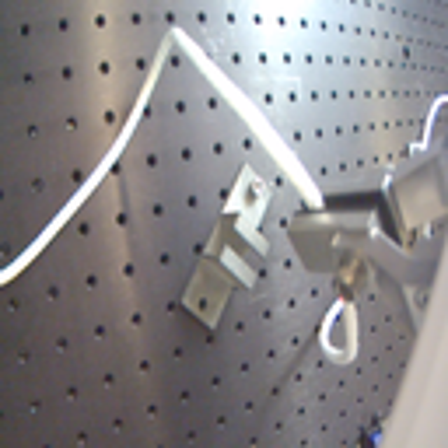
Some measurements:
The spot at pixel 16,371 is 0 in above the tabletop.
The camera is 9 in above the tabletop.
